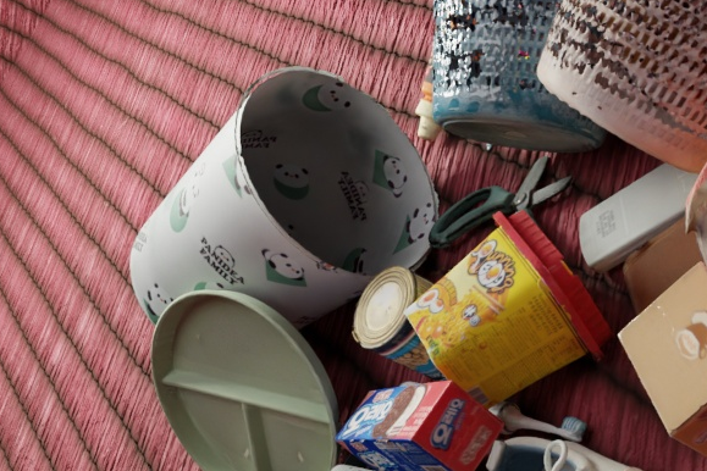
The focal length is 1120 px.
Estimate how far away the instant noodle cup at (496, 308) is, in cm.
86.9
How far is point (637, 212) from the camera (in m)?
0.876
